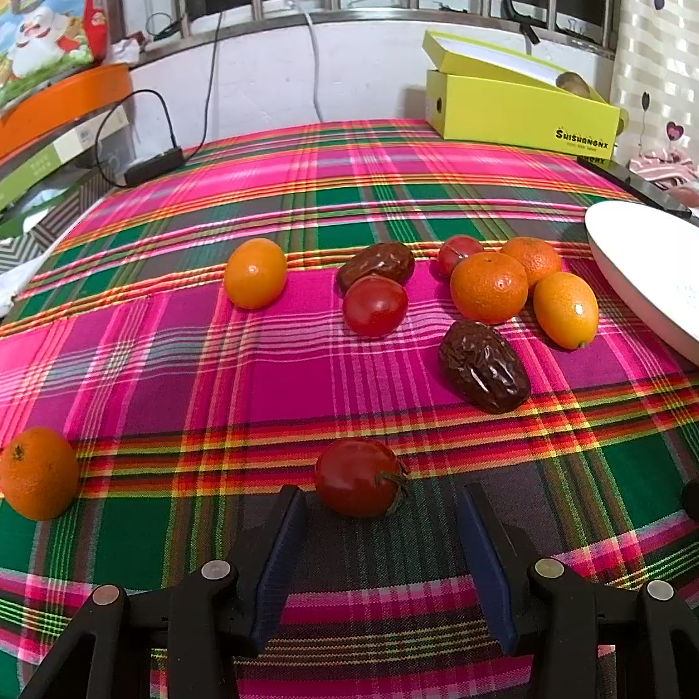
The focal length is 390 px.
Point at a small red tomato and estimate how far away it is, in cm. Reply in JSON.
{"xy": [358, 476], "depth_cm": 11.1}
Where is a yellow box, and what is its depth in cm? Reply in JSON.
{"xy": [487, 92], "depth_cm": 37.1}
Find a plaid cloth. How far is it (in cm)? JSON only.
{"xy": [190, 405], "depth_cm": 15.4}
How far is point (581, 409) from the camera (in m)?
0.149
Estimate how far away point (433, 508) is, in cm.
12.5
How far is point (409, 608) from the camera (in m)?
0.104
